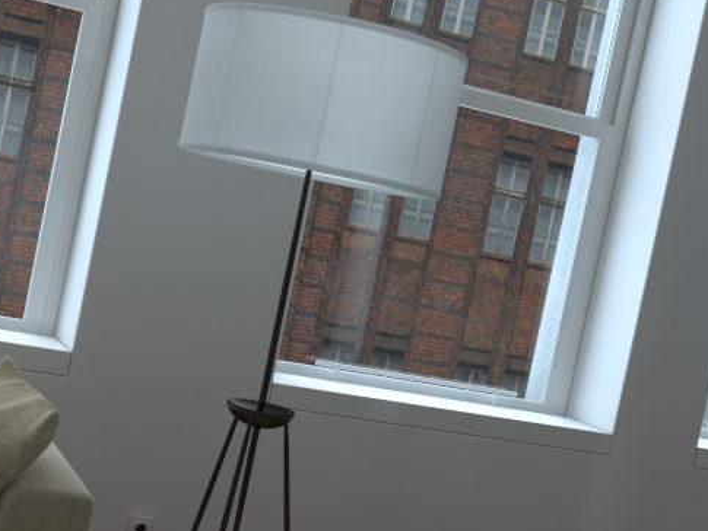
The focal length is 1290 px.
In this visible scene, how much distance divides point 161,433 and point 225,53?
1574 millimetres

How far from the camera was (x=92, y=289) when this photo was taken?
13.5 feet

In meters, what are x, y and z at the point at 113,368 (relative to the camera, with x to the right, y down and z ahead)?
(-0.78, 0.33, 4.16)

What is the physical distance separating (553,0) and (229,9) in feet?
7.34

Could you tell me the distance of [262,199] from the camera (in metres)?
4.30

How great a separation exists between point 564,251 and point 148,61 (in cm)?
193

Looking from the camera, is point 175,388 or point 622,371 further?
point 622,371

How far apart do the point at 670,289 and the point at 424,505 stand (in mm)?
1260

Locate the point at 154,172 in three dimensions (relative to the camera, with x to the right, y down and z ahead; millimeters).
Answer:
(-645, -299, 4143)

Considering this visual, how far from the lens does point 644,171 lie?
506 cm

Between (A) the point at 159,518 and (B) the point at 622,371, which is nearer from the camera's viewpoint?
(A) the point at 159,518

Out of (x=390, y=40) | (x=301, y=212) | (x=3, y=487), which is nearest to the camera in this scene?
(x=3, y=487)

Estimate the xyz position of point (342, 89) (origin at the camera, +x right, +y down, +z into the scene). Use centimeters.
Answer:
(-3, -41, 305)

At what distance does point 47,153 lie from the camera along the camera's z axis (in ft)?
14.2

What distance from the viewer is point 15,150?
14.1ft

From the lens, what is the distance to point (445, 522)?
4706 mm

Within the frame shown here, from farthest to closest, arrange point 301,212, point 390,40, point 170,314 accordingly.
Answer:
point 170,314
point 301,212
point 390,40

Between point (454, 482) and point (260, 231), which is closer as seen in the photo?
point (260, 231)

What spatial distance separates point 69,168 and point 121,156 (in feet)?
1.14

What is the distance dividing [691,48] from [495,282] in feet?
3.73

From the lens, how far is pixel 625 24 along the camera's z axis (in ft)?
17.1

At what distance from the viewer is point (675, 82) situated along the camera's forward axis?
4988 millimetres

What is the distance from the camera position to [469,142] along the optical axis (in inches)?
195
